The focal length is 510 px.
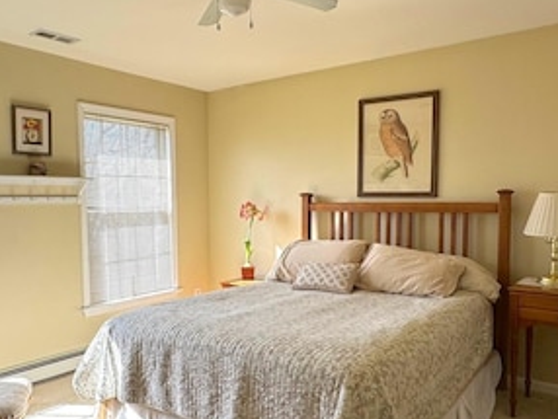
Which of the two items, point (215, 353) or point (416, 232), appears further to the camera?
point (416, 232)

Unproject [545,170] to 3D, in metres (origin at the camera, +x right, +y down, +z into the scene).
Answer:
(1.70, -0.24, 3.41)

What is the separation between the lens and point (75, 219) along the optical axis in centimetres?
384

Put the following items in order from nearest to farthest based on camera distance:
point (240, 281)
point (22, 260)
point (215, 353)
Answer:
point (215, 353)
point (22, 260)
point (240, 281)

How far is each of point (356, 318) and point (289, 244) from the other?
1.54 meters

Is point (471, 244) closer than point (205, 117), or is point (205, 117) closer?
point (471, 244)

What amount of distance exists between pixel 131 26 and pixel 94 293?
2105 millimetres

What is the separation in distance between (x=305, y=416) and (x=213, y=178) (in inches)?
131

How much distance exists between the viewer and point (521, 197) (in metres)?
3.50

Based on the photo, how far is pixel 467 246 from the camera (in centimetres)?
365

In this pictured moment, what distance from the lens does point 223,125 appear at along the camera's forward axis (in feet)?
16.2

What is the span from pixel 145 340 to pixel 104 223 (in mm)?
1889

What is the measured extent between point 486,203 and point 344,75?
4.96 ft

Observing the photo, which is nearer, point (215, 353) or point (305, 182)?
point (215, 353)

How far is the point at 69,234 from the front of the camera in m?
3.79

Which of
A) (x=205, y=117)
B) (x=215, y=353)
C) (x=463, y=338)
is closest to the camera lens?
(x=215, y=353)

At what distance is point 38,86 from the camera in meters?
3.60

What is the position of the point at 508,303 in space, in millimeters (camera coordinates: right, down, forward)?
(1451, 607, 3330)

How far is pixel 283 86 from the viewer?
4522 millimetres

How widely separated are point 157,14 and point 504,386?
3247 millimetres

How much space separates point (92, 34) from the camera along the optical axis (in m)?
3.29

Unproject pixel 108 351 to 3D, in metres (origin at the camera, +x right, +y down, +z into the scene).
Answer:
(-0.93, 0.78, 2.66)

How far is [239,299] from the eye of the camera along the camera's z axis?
10.1ft
